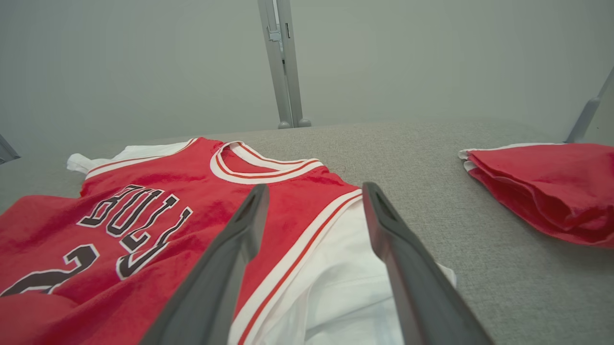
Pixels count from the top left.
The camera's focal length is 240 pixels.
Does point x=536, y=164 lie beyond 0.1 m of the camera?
yep

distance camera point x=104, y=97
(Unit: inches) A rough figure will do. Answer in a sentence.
The depth of point x=104, y=97 is 25 in.

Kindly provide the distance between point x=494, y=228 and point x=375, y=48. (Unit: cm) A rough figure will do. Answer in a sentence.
In the real scene, point x=494, y=228 and point x=375, y=48 are separated by 52 cm, point to point.

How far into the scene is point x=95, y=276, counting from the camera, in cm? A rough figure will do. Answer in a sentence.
Point x=95, y=276 appears at a camera distance of 18 cm.

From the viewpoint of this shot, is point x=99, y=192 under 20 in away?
yep

